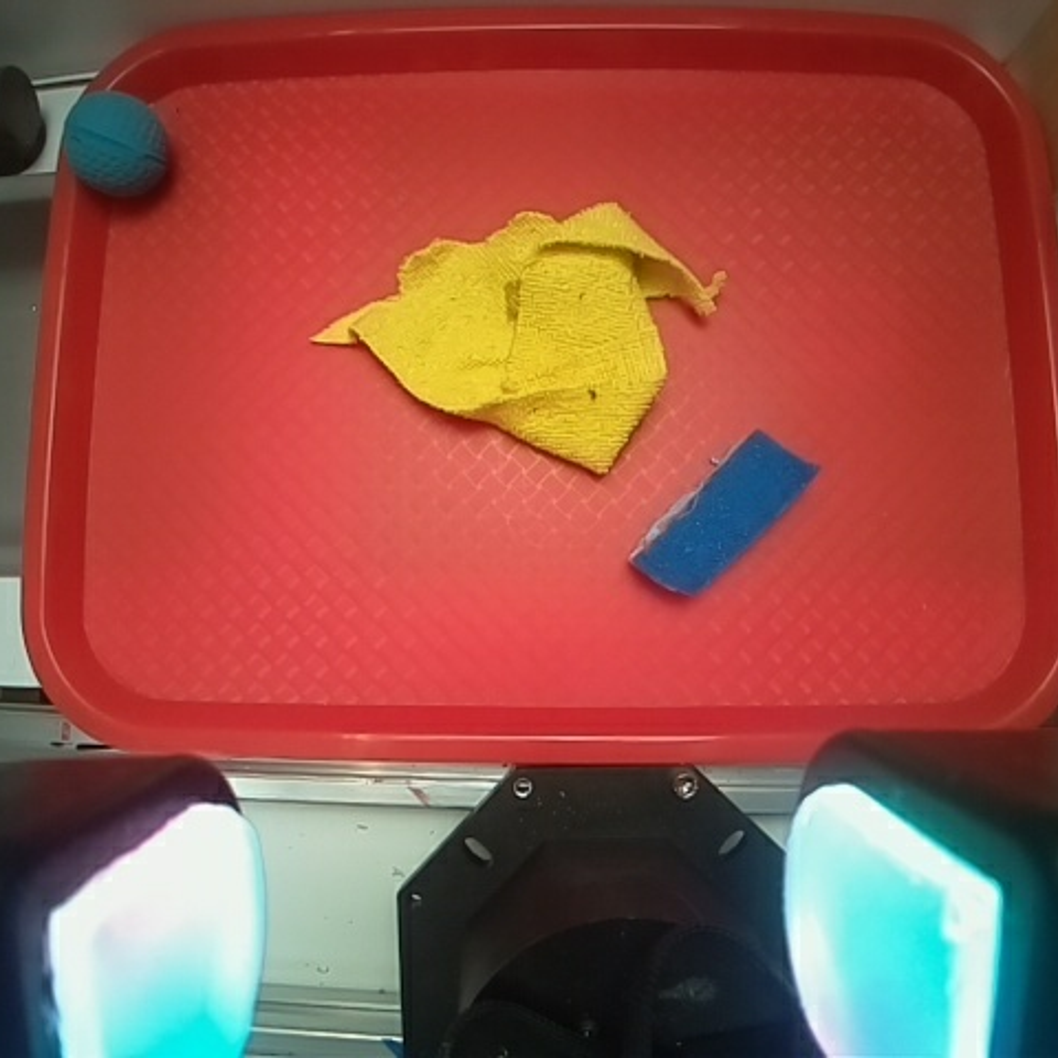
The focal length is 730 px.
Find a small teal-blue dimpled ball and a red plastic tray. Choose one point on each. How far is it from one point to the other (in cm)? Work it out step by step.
Small teal-blue dimpled ball: at (120, 144), depth: about 30.1 cm
Red plastic tray: at (556, 715), depth: about 29.5 cm
Difference in the image plane: about 30.7 cm
Depth difference = 30.1 - 29.5 = 0.6 cm
Total distance = sqrt(difference in the image plane^2 + depth difference^2) = sqrt(30.7^2 + 0.6^2) = 30.7 cm
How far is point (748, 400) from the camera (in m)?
0.306
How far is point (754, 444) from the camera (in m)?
0.298
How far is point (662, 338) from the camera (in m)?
0.308
